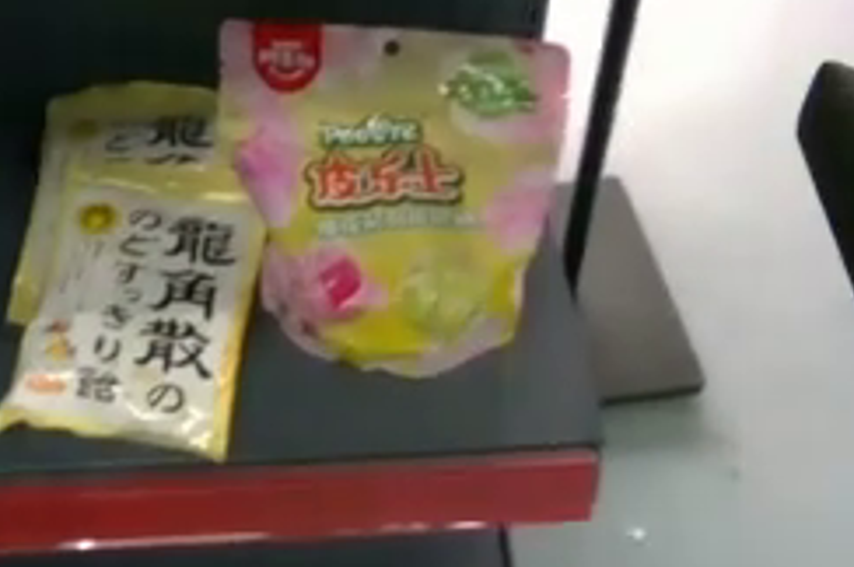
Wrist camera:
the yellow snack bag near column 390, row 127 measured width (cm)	15.1
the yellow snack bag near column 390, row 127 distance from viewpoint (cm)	56.6
